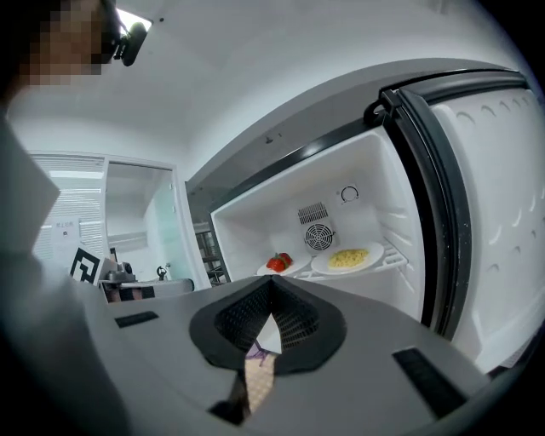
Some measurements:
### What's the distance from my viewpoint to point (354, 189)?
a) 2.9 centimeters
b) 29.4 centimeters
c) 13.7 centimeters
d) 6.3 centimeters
b)

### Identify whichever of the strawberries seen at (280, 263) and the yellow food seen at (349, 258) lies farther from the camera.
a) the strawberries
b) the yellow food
a)

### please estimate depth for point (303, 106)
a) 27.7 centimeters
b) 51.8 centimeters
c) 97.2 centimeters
c)

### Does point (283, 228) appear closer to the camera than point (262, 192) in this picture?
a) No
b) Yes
a)

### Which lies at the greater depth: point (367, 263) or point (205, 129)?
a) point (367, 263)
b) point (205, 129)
b)

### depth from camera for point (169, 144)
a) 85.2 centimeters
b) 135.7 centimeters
b)

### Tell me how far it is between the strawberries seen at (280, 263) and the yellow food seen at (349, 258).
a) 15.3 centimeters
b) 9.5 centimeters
a)

